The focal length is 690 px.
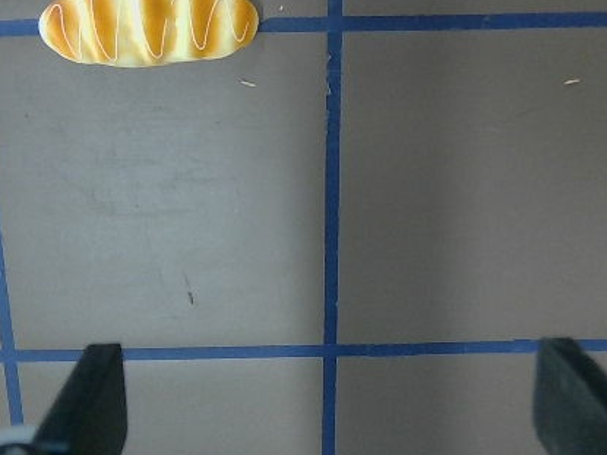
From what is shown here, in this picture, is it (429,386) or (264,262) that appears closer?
(264,262)

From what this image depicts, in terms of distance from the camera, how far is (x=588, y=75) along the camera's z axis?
461 mm

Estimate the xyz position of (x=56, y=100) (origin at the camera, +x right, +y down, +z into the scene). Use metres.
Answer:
(-0.166, -0.086, 0.452)

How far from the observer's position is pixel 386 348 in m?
0.521

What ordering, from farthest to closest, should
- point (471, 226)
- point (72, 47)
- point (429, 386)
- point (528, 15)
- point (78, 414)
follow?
point (429, 386), point (471, 226), point (528, 15), point (72, 47), point (78, 414)

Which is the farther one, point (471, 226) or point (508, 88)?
point (471, 226)

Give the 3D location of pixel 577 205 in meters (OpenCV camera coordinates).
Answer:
(0.194, -0.016, 0.491)

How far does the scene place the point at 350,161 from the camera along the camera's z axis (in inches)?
18.66

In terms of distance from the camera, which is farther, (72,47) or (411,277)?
(411,277)

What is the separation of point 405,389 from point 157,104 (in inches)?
11.14

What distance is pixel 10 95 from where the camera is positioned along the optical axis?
449 millimetres

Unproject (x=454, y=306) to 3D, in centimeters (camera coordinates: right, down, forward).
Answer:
(11.1, 5.8, 51.3)

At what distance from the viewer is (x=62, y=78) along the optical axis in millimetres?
447

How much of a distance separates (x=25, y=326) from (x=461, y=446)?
347 mm

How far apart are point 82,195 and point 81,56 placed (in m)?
0.102

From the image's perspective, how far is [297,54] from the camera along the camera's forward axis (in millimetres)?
449

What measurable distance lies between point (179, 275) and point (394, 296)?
158 mm

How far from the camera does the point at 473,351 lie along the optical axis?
526 millimetres

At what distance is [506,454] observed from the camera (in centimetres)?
55.6

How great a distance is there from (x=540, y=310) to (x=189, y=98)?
29.9 cm

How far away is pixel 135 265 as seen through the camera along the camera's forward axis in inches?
19.38

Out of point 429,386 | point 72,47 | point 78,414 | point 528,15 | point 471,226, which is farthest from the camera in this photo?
point 429,386

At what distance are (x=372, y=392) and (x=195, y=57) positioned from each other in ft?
0.933
